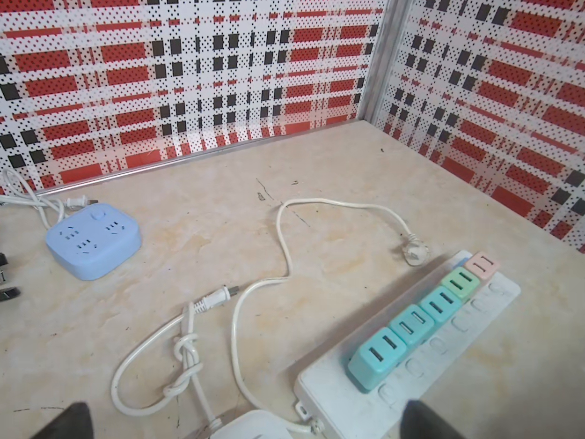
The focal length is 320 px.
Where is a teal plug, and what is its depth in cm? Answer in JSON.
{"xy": [381, 353], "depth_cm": 26.7}
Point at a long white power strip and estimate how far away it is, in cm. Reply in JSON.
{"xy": [356, 415], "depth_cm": 27.5}
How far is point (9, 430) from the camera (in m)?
0.282
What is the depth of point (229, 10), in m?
0.540
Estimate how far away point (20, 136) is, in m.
0.501
